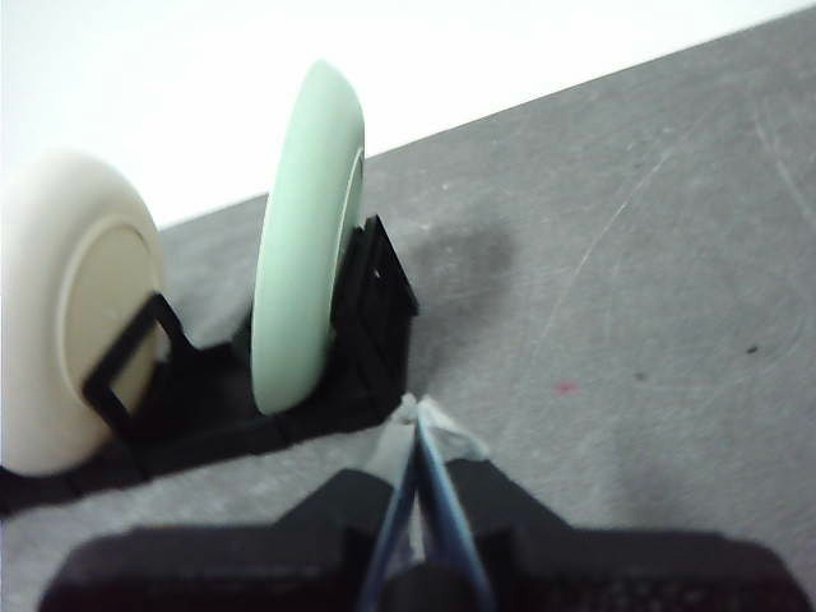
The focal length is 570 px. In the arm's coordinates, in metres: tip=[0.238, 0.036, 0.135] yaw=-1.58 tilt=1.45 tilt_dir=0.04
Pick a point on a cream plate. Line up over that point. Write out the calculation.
Cream plate: pixel (70, 320)
Spot straight below the gripper: below the image
Gap right in the image: about -0.207 m
Gap up in the image: about 0.180 m
Image right, in the arm's axes = (cos(yaw), sin(yaw)) = (cos(-1.58), sin(-1.58)) = (-0.009, -1.000)
Image up, in the arm's axes = (-sin(yaw), cos(yaw)) = (1.000, -0.009)
Move = gap right * image right + gap up * image up = -0.207 * (-0.009, -1.000) + 0.180 * (1.000, -0.009) = (0.182, 0.205) m
Target = tip + move = (0.238, 0.036) + (0.182, 0.205) = (0.420, 0.241) m
Length of the move = sqrt(0.182^2 + 0.205^2) = 0.274 m
Lined up before the move (within 0.02 m)? 0.274 >= 0.02, so no
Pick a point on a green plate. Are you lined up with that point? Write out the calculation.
Green plate: pixel (307, 244)
Spot straight below the gripper: below the image
Gap right in the image: about -0.049 m
Gap up in the image: about 0.136 m
Image right, in the arm's axes = (cos(yaw), sin(yaw)) = (cos(-1.58), sin(-1.58)) = (-0.009, -1.000)
Image up, in the arm's axes = (-sin(yaw), cos(yaw)) = (1.000, -0.009)
Move = gap right * image right + gap up * image up = -0.049 * (-0.009, -1.000) + 0.136 * (1.000, -0.009) = (0.136, 0.048) m
Target = tip + move = (0.238, 0.036) + (0.136, 0.048) = (0.374, 0.084) m
Length of the move = sqrt(0.136^2 + 0.048^2) = 0.144 m
Lined up (within 0.02 m)? 0.144 >= 0.02, so no
